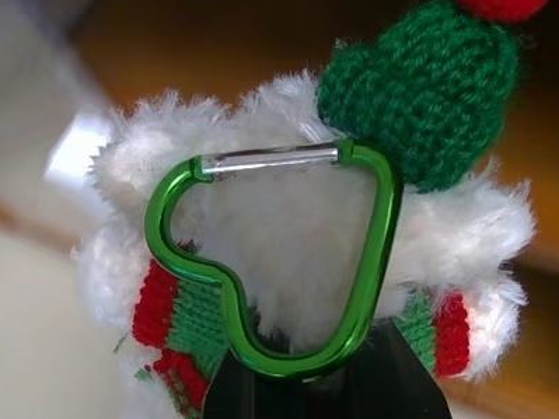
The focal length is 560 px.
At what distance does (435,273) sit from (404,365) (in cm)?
2.0

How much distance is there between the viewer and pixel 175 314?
0.340 ft

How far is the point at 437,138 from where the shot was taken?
8.4cm

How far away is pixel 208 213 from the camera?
3.87 inches

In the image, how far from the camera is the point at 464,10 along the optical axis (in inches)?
3.27

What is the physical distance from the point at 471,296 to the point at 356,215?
2.9cm

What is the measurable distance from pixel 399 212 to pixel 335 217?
0.010m

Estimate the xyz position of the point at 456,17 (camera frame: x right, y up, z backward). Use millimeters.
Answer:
(26, 28, -83)

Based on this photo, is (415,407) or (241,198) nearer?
(415,407)

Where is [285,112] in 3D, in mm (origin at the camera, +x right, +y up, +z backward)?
(1, 16, -96)

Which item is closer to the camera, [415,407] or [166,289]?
[415,407]

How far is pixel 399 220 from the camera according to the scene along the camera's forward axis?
0.087 meters

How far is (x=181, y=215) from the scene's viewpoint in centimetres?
10.2

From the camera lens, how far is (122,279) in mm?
109

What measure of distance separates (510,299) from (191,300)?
0.191 feet

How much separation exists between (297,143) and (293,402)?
42 mm

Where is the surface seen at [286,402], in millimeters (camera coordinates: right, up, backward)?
(1, -26, -73)

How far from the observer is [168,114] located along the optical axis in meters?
0.105

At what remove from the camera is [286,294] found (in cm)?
8.7

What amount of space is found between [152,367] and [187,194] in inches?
1.76

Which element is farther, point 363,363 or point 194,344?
point 194,344
